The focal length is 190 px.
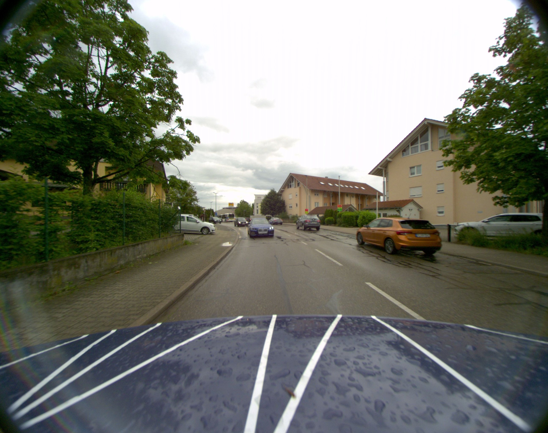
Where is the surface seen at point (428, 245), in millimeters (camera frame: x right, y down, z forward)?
(4948, 856, 6201)

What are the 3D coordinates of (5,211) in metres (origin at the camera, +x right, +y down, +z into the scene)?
(-4.57, -0.12, 3.26)

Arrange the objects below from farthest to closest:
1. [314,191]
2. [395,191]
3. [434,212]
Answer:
1. [314,191]
2. [395,191]
3. [434,212]

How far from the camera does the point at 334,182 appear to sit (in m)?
55.4

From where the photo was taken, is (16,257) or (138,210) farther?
(138,210)

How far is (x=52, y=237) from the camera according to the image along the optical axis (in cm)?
412

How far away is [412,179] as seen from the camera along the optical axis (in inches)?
1007

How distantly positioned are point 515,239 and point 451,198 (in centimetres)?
1735

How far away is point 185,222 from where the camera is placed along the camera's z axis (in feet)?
49.6

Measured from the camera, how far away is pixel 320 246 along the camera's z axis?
34.2ft

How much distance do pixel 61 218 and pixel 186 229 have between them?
10.8 m

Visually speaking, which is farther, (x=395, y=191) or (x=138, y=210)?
(x=395, y=191)

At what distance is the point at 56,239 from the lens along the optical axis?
14.0 ft

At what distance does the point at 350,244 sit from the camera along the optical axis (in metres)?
11.1

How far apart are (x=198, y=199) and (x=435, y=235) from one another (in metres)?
50.6

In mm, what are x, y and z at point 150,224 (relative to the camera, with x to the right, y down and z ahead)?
(-5142, 225, 7956)

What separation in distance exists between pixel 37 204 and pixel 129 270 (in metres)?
2.68

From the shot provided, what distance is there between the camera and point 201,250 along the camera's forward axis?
9.38 meters

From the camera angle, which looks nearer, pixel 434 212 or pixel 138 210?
pixel 138 210

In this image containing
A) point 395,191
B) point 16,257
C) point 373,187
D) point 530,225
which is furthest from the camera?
point 373,187

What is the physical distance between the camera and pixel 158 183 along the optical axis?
1110cm

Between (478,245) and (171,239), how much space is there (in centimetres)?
1370

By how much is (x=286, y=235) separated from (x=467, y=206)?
21274mm
